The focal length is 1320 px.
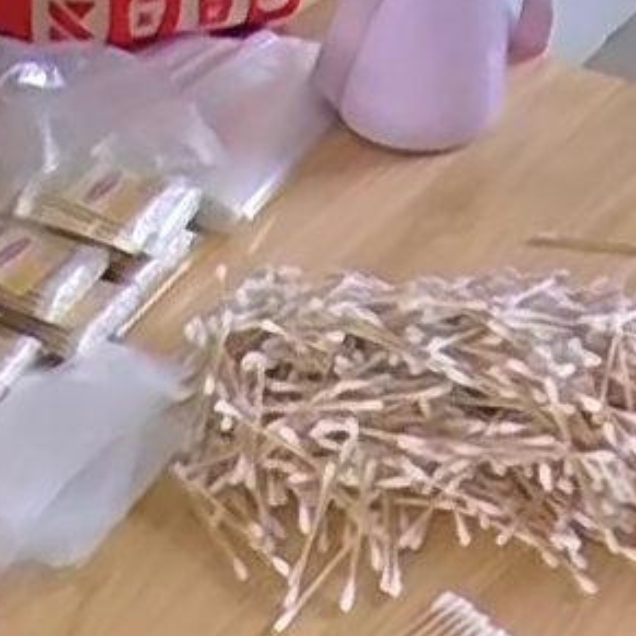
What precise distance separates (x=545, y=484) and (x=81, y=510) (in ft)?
0.679

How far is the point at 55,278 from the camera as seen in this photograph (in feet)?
2.302

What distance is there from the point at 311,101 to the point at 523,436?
342mm

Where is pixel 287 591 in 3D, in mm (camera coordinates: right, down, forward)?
(-13, 119, 572)

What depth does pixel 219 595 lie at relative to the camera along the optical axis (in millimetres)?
572

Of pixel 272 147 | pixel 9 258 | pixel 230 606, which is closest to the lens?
pixel 230 606

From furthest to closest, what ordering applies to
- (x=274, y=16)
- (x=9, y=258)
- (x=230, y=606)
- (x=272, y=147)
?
(x=274, y=16) > (x=272, y=147) > (x=9, y=258) > (x=230, y=606)

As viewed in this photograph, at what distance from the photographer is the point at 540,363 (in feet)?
1.993

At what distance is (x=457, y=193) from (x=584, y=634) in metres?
0.321

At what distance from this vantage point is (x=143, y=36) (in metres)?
0.936

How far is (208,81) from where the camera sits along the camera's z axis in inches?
35.02

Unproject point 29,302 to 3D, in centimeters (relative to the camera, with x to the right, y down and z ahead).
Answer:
(-14.9, -0.8, 69.3)

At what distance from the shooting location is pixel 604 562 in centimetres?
57.4

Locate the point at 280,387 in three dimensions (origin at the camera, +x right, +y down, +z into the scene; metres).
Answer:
(-0.018, 0.034, 0.647)

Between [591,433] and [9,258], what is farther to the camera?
[9,258]

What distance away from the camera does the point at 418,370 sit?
2.041 ft

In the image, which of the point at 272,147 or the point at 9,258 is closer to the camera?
the point at 9,258

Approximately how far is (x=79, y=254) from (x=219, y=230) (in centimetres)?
10.3

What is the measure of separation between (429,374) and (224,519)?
0.117 meters

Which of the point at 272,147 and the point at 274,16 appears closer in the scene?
the point at 272,147

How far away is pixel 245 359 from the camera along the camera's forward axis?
25.85 inches

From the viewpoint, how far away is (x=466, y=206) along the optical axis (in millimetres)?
787
